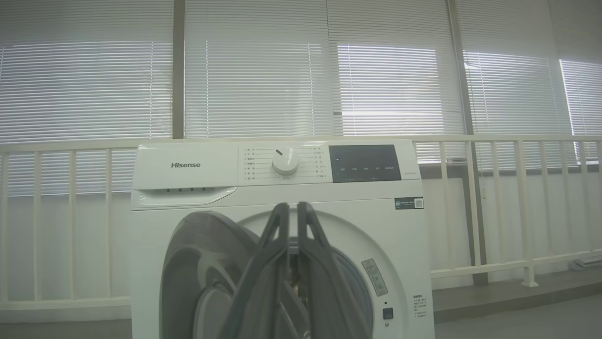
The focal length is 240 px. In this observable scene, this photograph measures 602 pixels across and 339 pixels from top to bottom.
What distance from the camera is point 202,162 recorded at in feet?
1.61

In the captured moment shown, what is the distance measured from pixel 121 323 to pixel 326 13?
2349mm

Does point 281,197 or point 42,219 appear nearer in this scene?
point 281,197

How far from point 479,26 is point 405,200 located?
7.165 ft

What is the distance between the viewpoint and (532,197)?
1.53m

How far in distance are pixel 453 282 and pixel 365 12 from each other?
2.02 m

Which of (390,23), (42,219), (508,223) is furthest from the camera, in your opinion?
(390,23)

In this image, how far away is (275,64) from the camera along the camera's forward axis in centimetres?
169.2

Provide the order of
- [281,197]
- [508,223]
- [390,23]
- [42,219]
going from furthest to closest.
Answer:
1. [390,23]
2. [508,223]
3. [42,219]
4. [281,197]

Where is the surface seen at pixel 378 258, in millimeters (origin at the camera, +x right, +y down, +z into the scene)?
(168, 194, 515)

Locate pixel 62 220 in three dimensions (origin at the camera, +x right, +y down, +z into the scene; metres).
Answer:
(-1.287, 0.274, 1.242)

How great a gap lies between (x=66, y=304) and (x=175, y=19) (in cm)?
182.3

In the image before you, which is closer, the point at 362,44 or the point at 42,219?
the point at 42,219

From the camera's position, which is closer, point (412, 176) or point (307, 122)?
point (412, 176)

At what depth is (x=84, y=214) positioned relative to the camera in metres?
1.27

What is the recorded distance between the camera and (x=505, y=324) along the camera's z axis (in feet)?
3.88

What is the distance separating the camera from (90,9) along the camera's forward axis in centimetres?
160.0

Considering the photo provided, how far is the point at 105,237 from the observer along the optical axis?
1.25 meters

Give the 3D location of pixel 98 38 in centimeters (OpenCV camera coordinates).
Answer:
(-133.5, -86.3, 157.8)

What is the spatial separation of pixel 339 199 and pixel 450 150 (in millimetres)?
1459

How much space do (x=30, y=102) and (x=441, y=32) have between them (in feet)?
9.44

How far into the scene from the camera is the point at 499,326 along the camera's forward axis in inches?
46.10

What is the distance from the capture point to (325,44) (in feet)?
5.74
